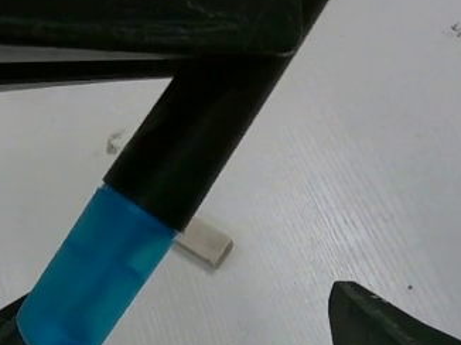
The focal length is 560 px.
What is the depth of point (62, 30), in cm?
7.9
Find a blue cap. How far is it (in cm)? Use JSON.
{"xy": [94, 282], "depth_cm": 9.9}
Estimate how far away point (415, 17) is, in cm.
42.2
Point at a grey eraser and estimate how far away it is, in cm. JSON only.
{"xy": [204, 245], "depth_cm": 34.9}
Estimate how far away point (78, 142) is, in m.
0.405
